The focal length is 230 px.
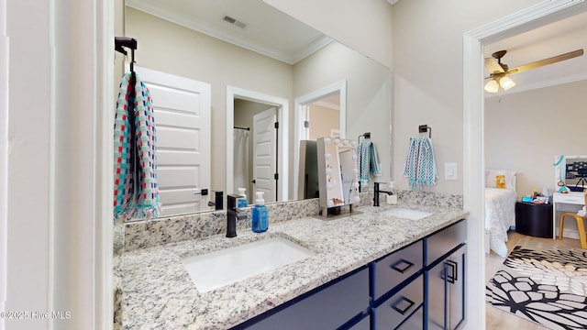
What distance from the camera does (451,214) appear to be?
1.44 meters

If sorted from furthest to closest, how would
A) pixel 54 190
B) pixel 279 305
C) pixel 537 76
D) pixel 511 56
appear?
1. pixel 537 76
2. pixel 511 56
3. pixel 279 305
4. pixel 54 190

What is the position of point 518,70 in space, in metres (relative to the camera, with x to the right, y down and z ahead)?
(2.64, -1.11, 2.69)

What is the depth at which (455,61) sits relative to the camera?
1593 millimetres

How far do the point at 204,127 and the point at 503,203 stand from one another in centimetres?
416

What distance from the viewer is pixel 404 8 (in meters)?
1.89

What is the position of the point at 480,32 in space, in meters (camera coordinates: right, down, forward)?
(1.22, -0.86, 1.49)

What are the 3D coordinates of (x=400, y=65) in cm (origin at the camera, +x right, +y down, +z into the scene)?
(89, -83, 190)

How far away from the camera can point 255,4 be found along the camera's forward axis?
3.75ft

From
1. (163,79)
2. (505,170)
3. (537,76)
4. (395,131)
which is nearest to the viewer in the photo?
(163,79)

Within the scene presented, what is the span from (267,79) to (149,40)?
0.56 m

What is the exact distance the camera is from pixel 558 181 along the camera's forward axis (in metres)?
3.65

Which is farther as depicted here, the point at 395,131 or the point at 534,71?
the point at 534,71

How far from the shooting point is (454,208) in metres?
1.59

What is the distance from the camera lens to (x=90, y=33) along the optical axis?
256 mm

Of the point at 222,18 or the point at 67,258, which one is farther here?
the point at 222,18

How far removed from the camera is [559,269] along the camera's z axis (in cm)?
243

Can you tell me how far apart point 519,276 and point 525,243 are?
138 cm

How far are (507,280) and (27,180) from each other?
10.7 ft

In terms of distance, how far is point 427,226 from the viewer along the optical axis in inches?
44.8

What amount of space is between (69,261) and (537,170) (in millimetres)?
5752

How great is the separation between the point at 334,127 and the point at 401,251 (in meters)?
0.91

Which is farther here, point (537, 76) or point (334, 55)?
point (537, 76)
